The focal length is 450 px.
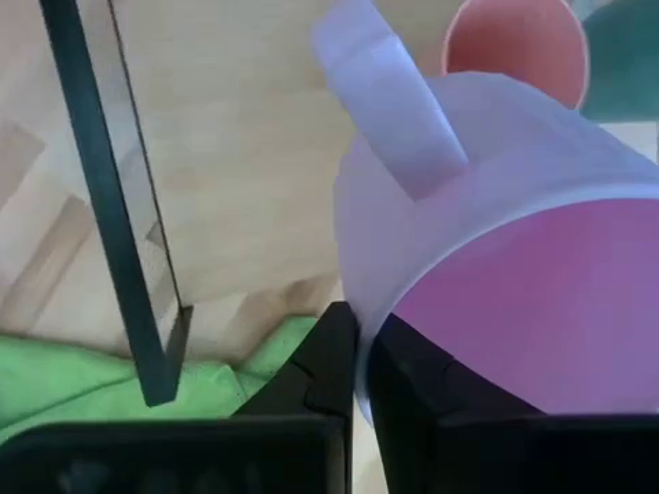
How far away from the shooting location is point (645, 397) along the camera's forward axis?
0.11 m

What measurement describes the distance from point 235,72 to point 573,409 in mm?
267

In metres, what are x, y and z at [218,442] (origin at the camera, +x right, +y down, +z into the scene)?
(-0.009, 0.015, 0.035)

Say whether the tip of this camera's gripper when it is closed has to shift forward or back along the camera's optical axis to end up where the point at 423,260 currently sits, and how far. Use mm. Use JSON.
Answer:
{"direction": "back", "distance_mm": 26}

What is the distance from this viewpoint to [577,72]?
0.724 feet

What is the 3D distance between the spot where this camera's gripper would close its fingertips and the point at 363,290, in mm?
15

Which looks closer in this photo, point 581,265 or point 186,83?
point 581,265

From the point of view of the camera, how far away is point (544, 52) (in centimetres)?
22.6

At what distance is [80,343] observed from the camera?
0.33 m

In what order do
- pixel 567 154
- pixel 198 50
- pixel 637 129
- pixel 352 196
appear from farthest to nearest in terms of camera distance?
pixel 637 129 → pixel 198 50 → pixel 352 196 → pixel 567 154

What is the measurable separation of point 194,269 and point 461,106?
230 millimetres

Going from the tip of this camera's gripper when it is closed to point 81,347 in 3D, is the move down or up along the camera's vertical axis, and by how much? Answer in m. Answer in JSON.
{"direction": "down", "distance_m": 0.056}

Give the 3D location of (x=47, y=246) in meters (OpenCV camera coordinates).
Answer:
(-0.201, 0.000, 0.313)

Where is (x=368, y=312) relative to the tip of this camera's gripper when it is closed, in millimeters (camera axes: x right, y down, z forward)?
(-2, -5, -19)

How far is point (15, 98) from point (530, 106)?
0.33 m

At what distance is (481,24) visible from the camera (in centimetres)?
22.8

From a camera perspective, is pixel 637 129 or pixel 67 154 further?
pixel 637 129

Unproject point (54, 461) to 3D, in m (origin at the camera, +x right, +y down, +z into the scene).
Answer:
(-0.022, 0.017, 0.035)

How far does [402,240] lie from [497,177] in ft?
0.07

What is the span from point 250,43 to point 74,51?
162 millimetres

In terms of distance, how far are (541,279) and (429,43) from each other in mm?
235

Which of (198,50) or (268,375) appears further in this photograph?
(268,375)

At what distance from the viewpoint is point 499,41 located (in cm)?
23.3

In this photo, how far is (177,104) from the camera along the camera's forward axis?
28.6cm

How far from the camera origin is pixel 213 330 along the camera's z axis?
1.139ft

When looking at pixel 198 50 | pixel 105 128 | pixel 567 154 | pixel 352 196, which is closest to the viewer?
pixel 567 154

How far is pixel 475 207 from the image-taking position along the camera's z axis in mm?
82
